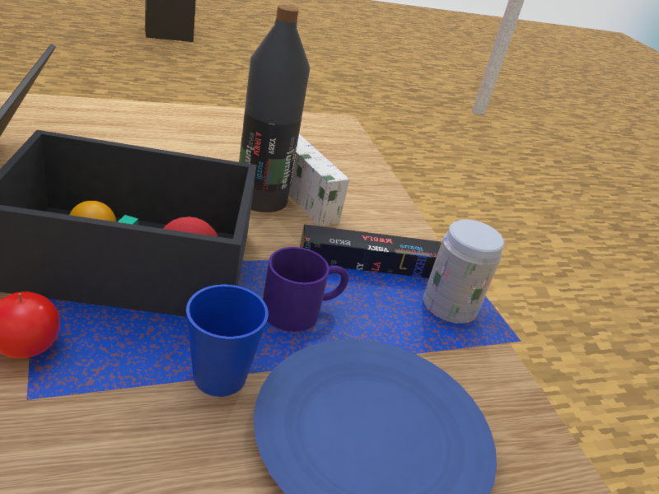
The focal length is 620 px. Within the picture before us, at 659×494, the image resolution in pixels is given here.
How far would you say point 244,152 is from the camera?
958 mm

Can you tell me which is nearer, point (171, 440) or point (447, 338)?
point (171, 440)

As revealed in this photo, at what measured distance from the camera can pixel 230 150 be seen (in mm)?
1154

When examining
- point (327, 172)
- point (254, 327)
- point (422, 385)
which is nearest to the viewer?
point (254, 327)

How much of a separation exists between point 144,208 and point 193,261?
0.224 metres

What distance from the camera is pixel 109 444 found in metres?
0.604

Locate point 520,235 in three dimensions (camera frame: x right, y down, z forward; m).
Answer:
(0.742, -0.046, 2.402)

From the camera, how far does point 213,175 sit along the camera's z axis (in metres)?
0.870

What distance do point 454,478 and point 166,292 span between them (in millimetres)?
389

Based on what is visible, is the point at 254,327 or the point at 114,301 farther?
the point at 114,301

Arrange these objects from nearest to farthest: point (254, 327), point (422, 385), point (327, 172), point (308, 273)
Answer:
point (254, 327)
point (422, 385)
point (308, 273)
point (327, 172)

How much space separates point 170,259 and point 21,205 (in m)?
0.239

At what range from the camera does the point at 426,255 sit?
908 mm

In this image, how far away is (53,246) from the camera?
0.707m

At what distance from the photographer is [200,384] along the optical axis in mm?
671

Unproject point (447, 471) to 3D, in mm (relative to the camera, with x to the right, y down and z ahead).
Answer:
(123, 233, 642)

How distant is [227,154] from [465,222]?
502 mm

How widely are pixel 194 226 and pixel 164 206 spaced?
137 millimetres

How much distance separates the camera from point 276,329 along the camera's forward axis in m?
0.779

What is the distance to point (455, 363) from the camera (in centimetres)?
78.9

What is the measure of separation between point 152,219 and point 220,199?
108mm

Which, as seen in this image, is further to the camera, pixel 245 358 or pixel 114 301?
pixel 114 301

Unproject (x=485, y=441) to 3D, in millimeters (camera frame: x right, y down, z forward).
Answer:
(170, 212, 673)
